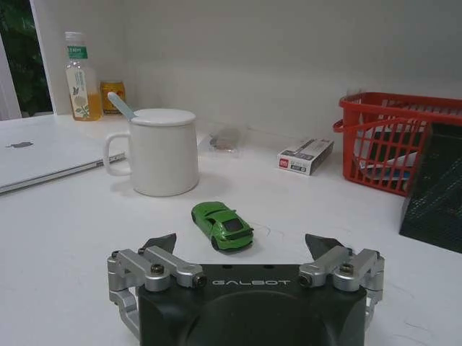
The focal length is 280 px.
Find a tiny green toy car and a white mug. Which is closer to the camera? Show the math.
Tiny green toy car: pixel (228, 232), depth: about 25.6 cm
White mug: pixel (162, 142), depth: about 33.3 cm
Comparison: 25.6 < 33.3
Closer: tiny green toy car
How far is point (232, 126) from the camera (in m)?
0.661
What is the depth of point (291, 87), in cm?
59.6
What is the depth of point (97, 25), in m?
0.785
